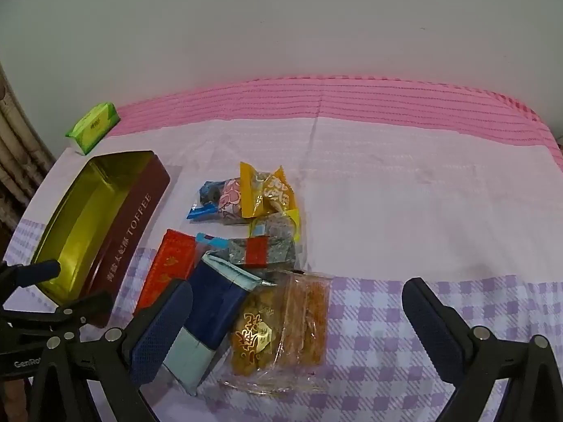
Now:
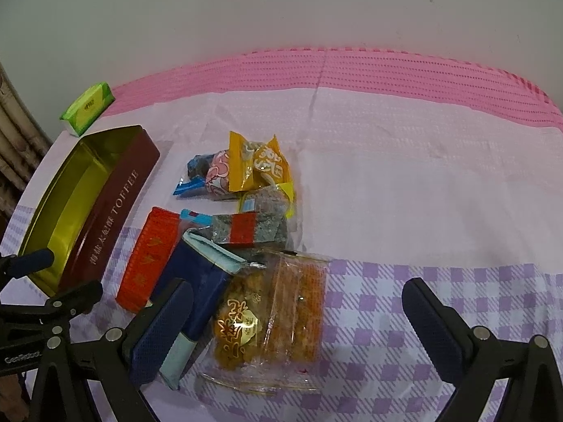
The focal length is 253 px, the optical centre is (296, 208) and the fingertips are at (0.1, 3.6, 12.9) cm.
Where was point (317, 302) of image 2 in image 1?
[322, 314]
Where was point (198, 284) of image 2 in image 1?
[217, 300]
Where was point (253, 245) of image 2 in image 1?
[266, 265]
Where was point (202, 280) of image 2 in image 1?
[221, 297]
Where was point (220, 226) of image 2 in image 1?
[236, 248]
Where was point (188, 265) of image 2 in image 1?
[206, 283]
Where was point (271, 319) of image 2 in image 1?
[284, 329]
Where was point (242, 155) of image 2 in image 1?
[252, 184]
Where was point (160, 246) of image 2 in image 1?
[177, 265]
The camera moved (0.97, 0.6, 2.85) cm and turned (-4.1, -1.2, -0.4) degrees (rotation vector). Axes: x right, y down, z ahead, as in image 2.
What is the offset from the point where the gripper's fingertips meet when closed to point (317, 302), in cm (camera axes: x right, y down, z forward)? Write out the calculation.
Match in image 1: (322, 314)
Lens distortion: small
With the camera's turn undone = (322, 314) rotated by (4.1, 1.2, 0.4) degrees = (326, 294)
Parallax in x = 326 - 317 = 9 px, too small to triangulate
Depth ~ 16.7 cm
Right of the camera ~ 1.5 cm
Down from the camera ~ 6.6 cm
Offset = (right, down, depth) - fingertips = (1.5, 6.6, 16.7) - (0.1, 3.6, 12.9) = (1.4, 3.0, 3.8) cm
Is that point where the fingertips would close? no
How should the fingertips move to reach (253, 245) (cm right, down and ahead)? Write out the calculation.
Match in image 1: (266, 265)
Lens distortion: small
With the camera's turn undone = (266, 265) rotated by (4.1, 1.2, 0.4) degrees = (271, 246)
Parallax in x = 271 - 253 = 18 px
Pixels from centre = 271 - 296 = -25 px
Depth = (focal length * move right - pixels from centre * move ahead) / parallax = (253 * 0.97 - (-25) * 2.85) / 18 = (245.41 - (-71.25)) / 18 = 316.66 / 18 = 17.6 cm
Right of the camera = (x - centre x) * depth / focal length = (253 - 296) * 17.6 / 253 = -3.0 cm
Down from the camera = (y - centre y) * depth / focal length = (245 - 208) * 17.6 / 253 = 2.6 cm
Offset = (right, down, depth) - fingertips = (-3.0, 2.6, 17.6) - (0.1, 3.6, 12.9) = (-3.1, -1.0, 4.7) cm
Is that point where the fingertips would close? no
